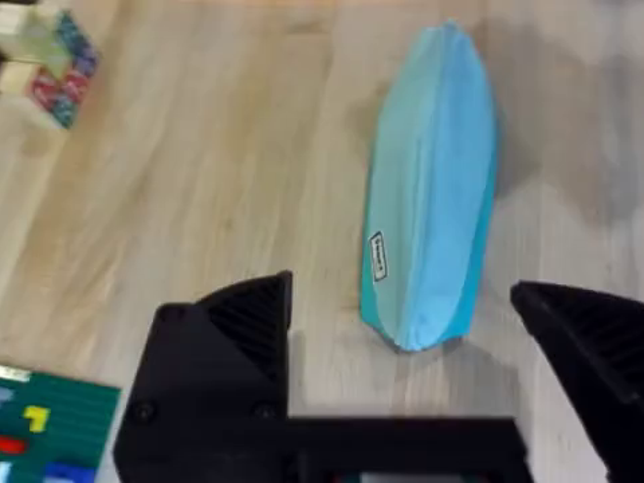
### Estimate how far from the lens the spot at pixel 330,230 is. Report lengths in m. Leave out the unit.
0.393

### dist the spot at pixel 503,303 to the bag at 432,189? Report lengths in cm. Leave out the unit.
11.5

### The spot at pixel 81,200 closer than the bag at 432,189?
No.

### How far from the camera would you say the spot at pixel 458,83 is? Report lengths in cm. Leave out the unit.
33.0

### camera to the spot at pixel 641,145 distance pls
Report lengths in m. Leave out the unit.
0.392

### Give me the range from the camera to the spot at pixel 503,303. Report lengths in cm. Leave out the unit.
36.2

